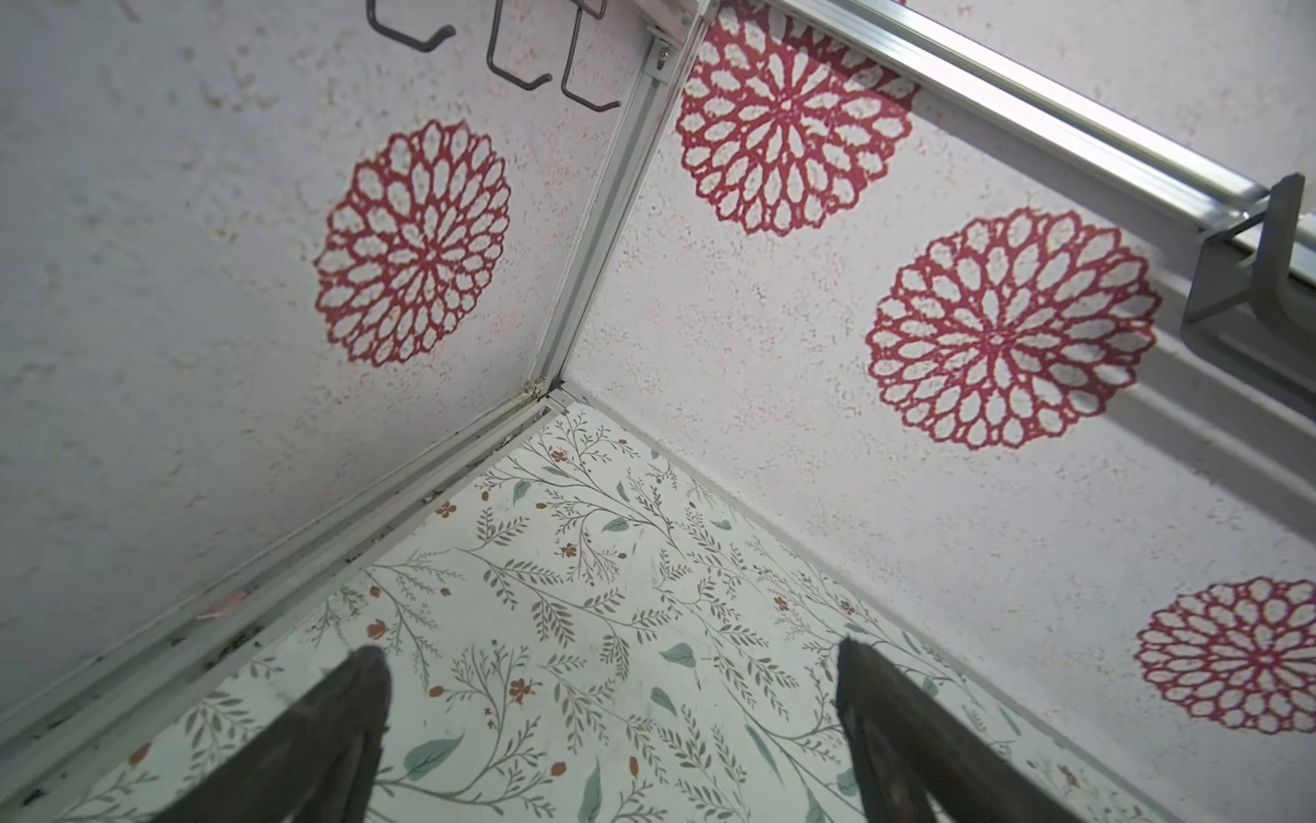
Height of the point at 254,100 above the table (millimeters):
240
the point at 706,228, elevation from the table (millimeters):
225
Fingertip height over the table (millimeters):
222
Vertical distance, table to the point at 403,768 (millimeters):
0
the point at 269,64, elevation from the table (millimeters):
254
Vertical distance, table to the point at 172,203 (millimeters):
200
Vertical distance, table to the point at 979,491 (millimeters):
150
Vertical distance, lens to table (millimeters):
309
